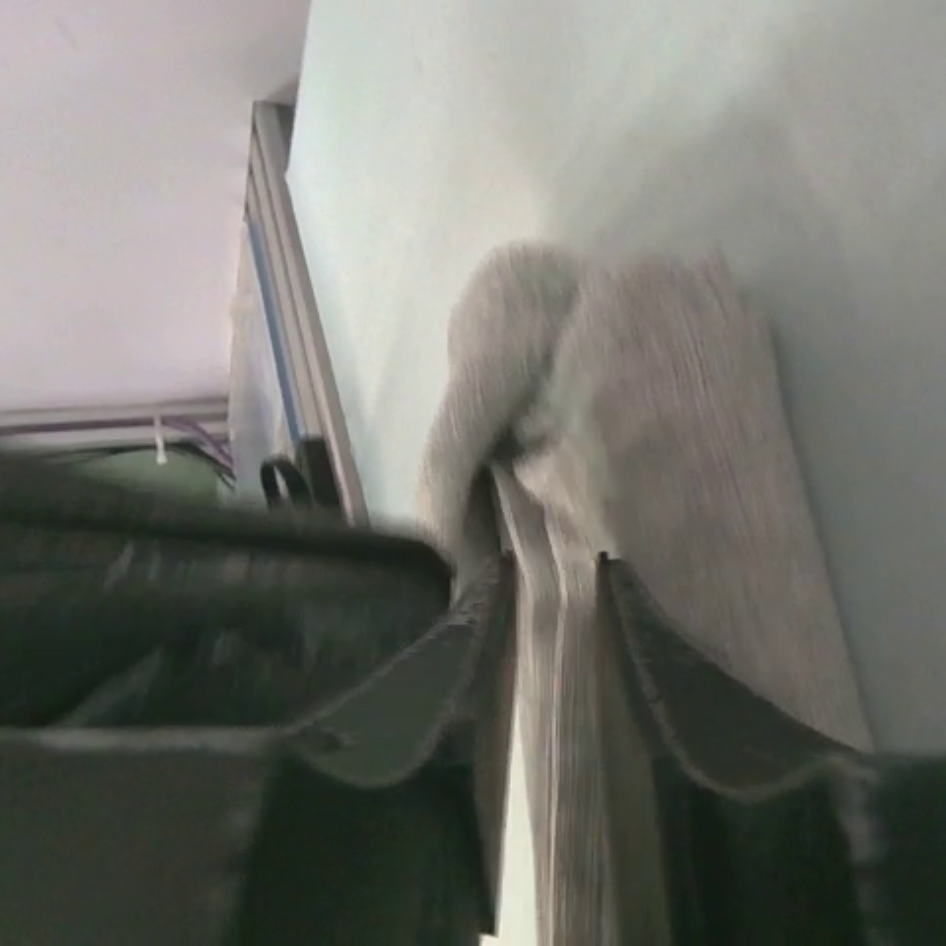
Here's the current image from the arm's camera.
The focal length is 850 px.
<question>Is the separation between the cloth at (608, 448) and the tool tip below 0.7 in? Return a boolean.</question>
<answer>False</answer>
